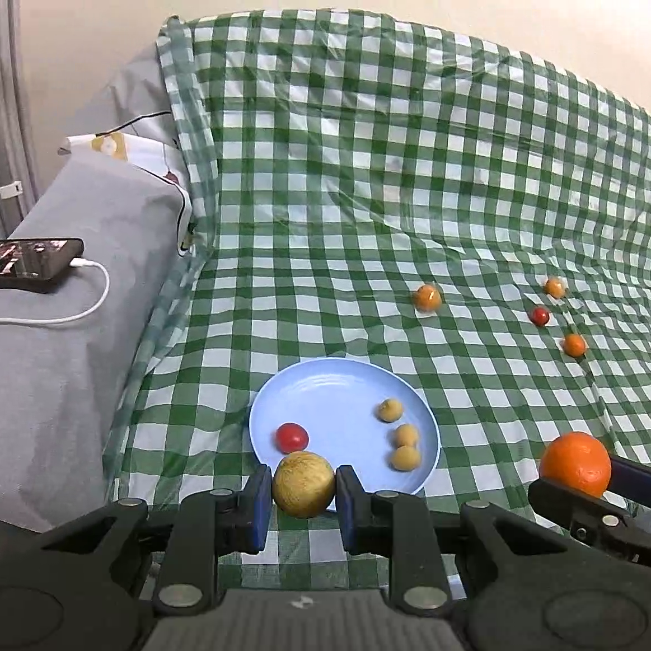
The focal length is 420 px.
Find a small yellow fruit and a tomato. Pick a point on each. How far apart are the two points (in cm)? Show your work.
Small yellow fruit: at (305, 478), depth ≈ 12.7 cm
Tomato: at (290, 435), depth ≈ 39.6 cm
Offset in the image plane ≈ 3.1 cm
Depth offset = 39.6 − 12.7 = 26.9 cm
Distance = √(offset in the image plane² + depth offset²) = √(3.1² + 26.9²) = 27.1 cm
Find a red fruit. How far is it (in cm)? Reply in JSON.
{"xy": [539, 317], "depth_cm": 59.6}
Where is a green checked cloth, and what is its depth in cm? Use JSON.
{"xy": [365, 158], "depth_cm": 66.4}
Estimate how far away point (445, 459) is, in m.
0.417
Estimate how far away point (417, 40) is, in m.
0.538
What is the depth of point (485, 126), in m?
0.626
